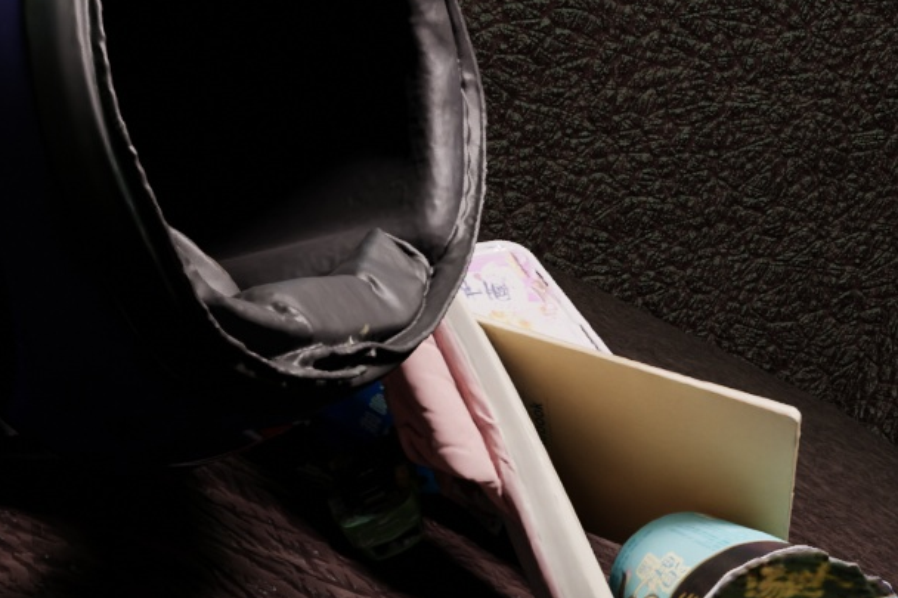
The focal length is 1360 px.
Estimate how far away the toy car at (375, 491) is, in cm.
64.1
